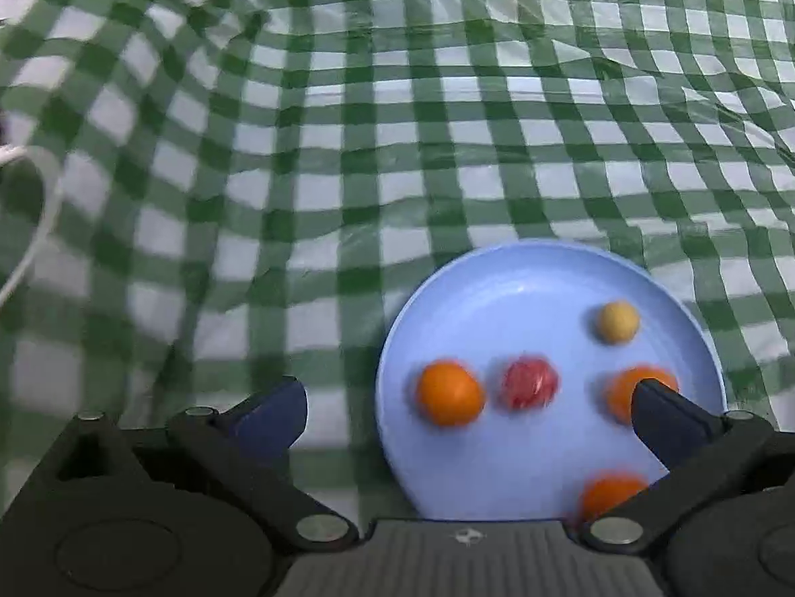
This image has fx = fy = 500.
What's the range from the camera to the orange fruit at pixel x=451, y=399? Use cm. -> 24.7 centimetres
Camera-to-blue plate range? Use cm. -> 31.0 centimetres
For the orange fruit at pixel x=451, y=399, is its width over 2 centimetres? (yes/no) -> yes
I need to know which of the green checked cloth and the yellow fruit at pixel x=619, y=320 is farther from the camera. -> the green checked cloth
